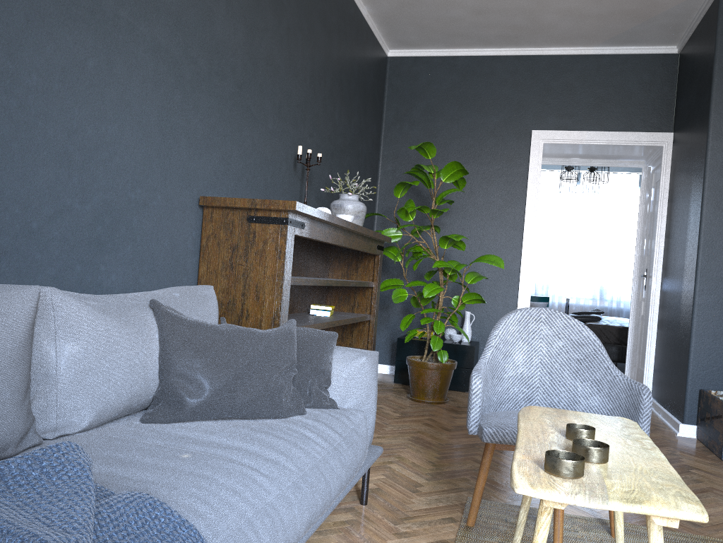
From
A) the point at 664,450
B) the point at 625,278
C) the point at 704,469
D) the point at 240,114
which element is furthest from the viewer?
the point at 625,278

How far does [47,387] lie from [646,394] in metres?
1.90

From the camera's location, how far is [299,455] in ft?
5.54

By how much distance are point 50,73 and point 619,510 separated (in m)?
1.88

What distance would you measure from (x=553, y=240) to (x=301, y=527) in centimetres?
899

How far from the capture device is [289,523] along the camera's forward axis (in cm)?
139

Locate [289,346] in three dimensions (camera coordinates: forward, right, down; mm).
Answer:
(2013, -233, 207)

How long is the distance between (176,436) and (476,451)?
207 cm

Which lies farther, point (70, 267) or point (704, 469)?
point (704, 469)

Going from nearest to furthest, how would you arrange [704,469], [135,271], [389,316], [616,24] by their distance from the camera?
[135,271], [704,469], [616,24], [389,316]

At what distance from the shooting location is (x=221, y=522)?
1.22m

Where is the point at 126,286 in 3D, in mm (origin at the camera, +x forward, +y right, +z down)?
(2315, -868, 19)

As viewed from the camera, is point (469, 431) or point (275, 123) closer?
point (469, 431)

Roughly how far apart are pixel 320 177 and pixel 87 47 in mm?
2374

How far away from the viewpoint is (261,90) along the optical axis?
3.29 metres

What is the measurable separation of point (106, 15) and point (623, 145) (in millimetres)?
4483

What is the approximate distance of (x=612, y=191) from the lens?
962 centimetres

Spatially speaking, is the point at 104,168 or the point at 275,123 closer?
the point at 104,168

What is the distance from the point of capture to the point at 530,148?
5.52m

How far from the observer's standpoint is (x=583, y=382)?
7.98 feet

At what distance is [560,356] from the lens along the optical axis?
248 centimetres

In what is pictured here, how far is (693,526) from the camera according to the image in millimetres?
2476

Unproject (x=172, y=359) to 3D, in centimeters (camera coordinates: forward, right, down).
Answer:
(178, -54, 22)
